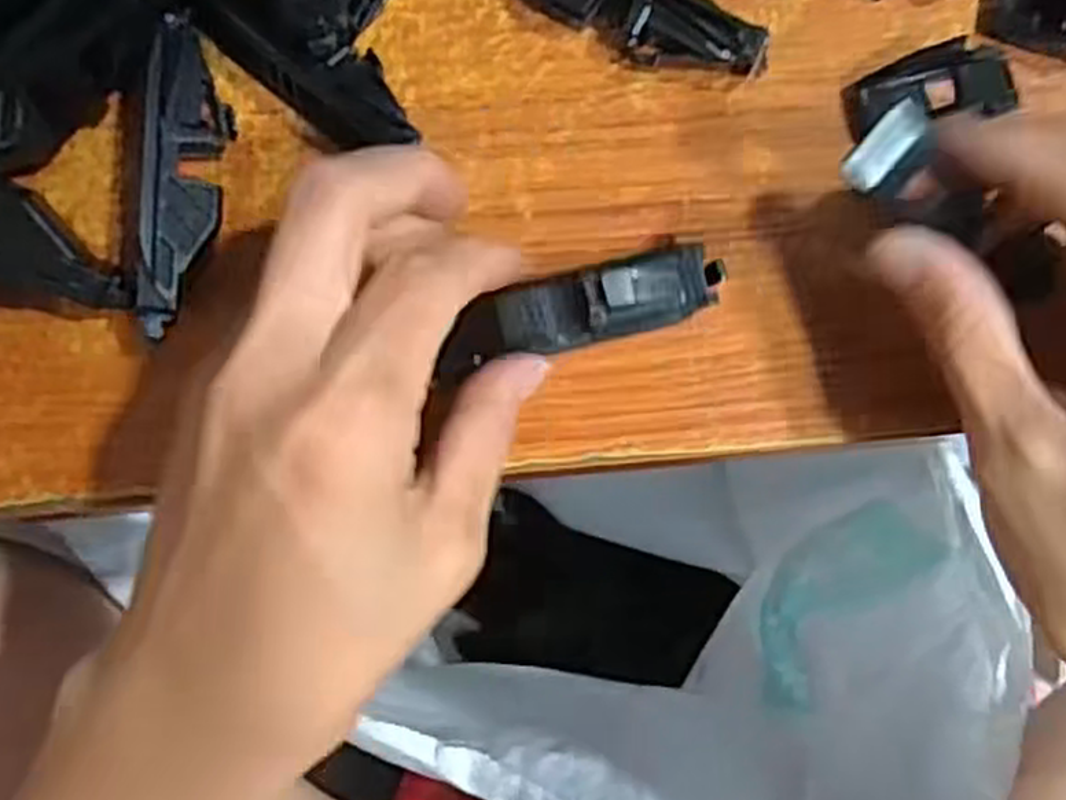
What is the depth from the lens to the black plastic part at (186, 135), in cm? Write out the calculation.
Opposite edges: (173, 13), (156, 340)
Actual size across the line of sight ≈ 7.9 cm
Apparent size = √((173 - 156)² + (340 - 13)²) = 327 px
Focal length ≈ 1040 px
Distance from the camera = focal length × actual size / apparent size = 1040 × 7.9 / 327 = 25.1 cm
